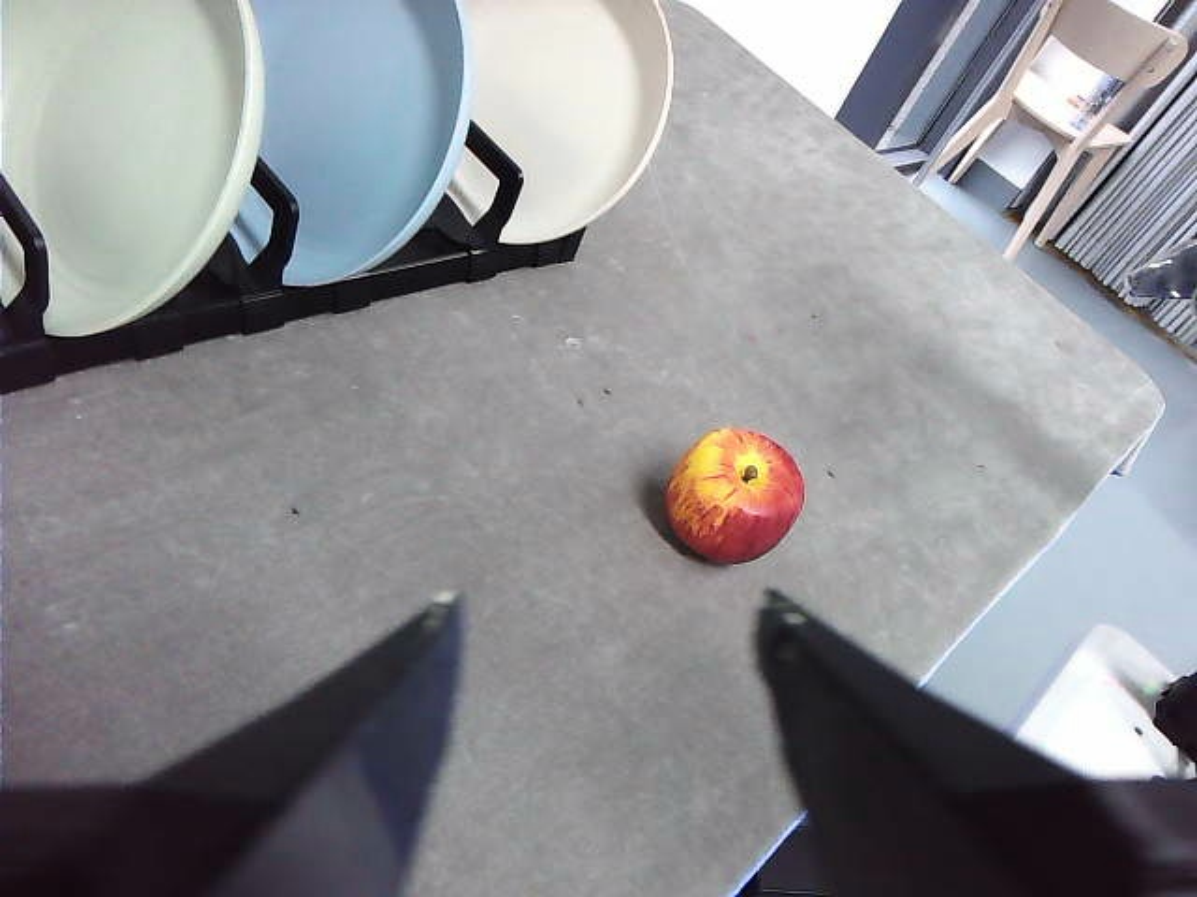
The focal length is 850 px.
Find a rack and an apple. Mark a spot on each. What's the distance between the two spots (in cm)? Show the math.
Rack: at (234, 298), depth ≈ 45.7 cm
Apple: at (737, 490), depth ≈ 44.3 cm
Offset in the image plane ≈ 28.7 cm
Depth offset = 45.7 − 44.3 = 1.4 cm
Straight-line distance = √(offset in the image plane² + depth offset²) = √(28.7² + 1.4²) = 28.7 cm
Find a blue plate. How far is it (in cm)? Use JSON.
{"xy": [367, 75], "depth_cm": 47.2}
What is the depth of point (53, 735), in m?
0.311
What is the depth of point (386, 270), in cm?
51.3
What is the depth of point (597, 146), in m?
0.570
